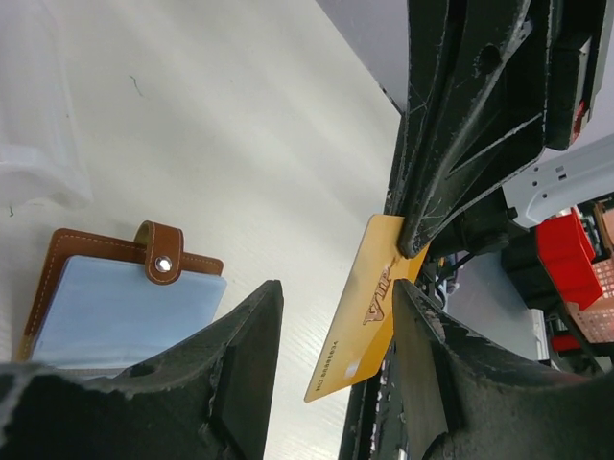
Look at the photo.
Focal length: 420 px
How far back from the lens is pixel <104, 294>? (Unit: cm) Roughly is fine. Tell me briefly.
The camera sees pixel <104, 294> at a depth of 23 cm.
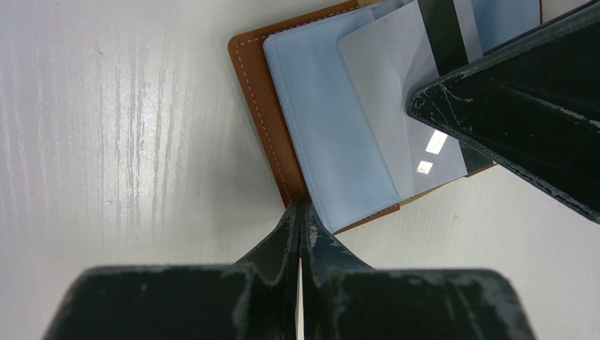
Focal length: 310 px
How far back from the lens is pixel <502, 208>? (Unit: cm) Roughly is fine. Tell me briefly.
The camera sees pixel <502, 208> at a depth of 19 cm.
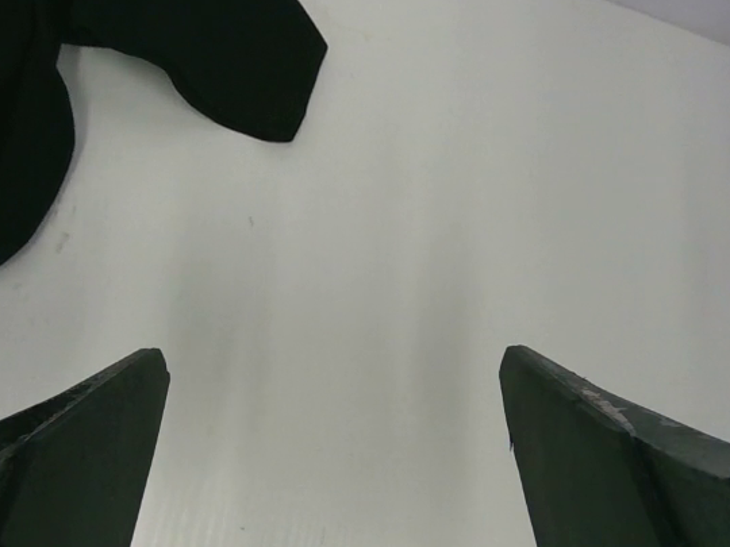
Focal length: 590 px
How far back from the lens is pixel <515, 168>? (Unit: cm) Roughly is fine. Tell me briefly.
The camera sees pixel <515, 168> at a depth of 36 cm.
